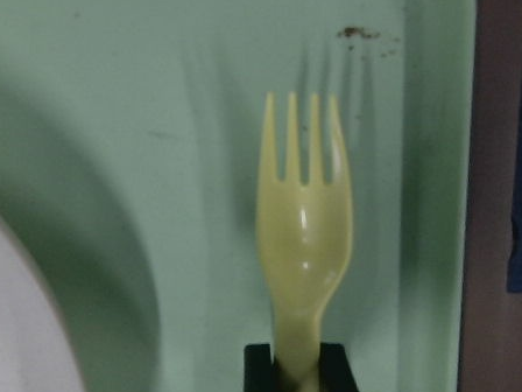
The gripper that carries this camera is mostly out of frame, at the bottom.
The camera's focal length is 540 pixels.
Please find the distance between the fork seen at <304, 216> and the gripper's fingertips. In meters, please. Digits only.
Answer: 0.05
